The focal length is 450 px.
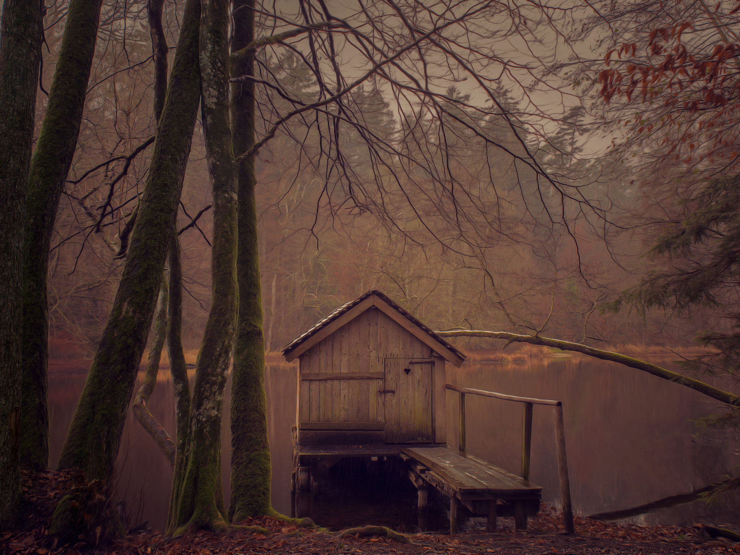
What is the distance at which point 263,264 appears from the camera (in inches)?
1319

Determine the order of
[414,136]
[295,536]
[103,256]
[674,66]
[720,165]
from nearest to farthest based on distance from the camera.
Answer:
[295,536] → [674,66] → [414,136] → [720,165] → [103,256]

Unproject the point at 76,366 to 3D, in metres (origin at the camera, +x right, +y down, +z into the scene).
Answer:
(-14.51, 4.38, 21.90)

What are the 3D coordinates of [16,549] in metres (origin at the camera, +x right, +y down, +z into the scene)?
(-2.44, 1.87, 3.04)

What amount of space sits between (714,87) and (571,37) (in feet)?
7.95

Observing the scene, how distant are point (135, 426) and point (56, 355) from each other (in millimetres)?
9525

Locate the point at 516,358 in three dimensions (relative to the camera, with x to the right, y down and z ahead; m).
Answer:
(9.42, 5.20, 29.55)

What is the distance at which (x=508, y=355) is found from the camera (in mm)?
29646

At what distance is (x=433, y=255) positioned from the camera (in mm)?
29333

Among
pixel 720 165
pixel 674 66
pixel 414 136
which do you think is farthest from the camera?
pixel 720 165

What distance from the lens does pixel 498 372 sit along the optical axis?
93.8 ft

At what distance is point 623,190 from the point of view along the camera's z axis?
41.6 m

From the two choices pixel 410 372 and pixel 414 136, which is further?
pixel 410 372

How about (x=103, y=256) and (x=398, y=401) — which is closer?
(x=398, y=401)

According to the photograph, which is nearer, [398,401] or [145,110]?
[398,401]

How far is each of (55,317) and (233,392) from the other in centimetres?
2114

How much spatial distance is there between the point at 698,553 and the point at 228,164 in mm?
7044

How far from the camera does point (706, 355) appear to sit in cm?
710

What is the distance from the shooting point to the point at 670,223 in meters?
8.65

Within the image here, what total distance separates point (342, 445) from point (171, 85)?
7.75 metres

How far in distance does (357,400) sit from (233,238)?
19.2ft

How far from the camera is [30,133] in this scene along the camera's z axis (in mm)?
3684

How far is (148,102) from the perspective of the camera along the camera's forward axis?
1432 centimetres
